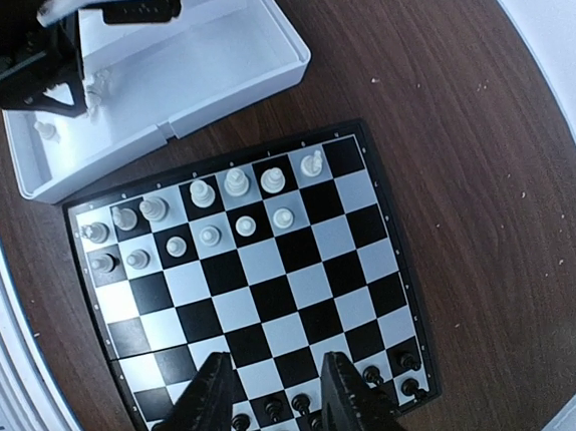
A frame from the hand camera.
For the fingertips to be even with the small black-and-white checkered board located at (267,281), the arm must advance 152 mm.
The side-to-side move that centers the gripper on the small black-and-white checkered board located at (267,281) is 6 mm to the left.
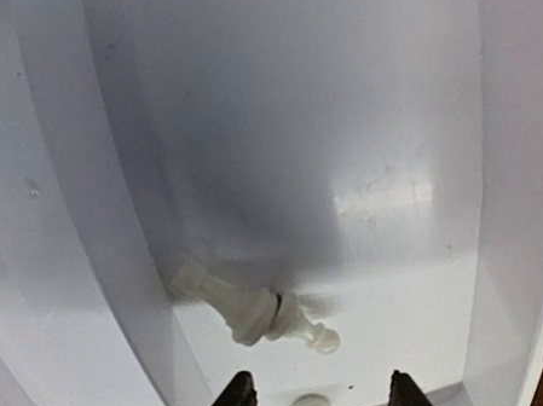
For the fingertips to be even with the white compartmented plastic tray located at (514,181), the arm must advance 28 mm.
The side-to-side move that centers the gripper on the bigger white chessman located at (242,305) is 22 mm to the left.
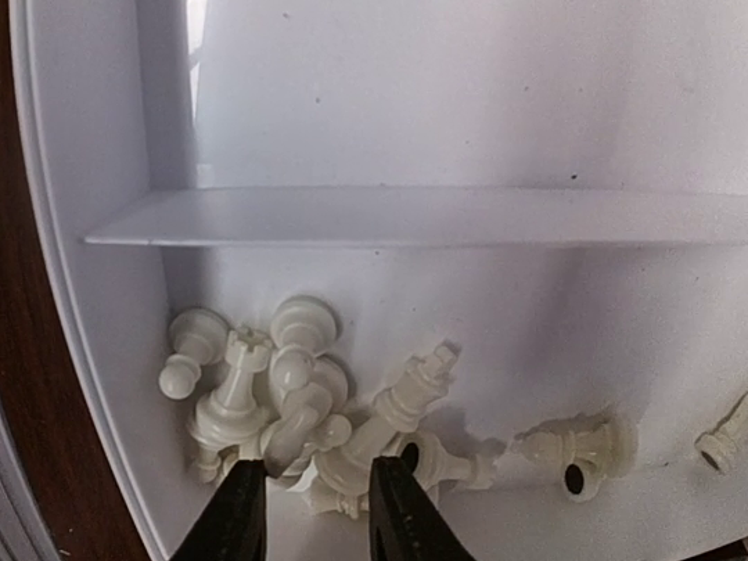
For the fingertips to be even with the raised divider located at (416,215), the arm must advance 16 mm.
The side-to-side move that centers the gripper on the raised divider located at (416,215) is 17 mm to the right.
